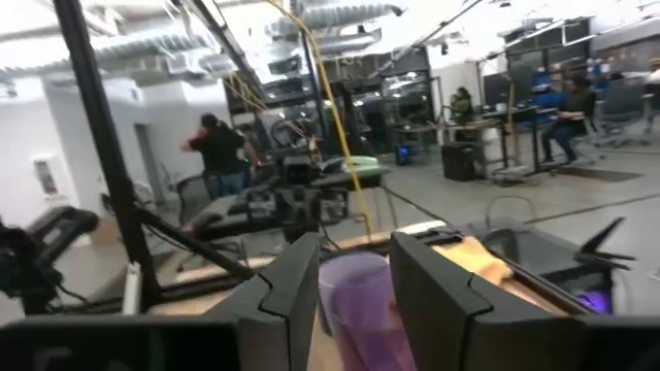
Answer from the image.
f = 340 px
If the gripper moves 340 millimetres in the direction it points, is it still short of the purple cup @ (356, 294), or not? no
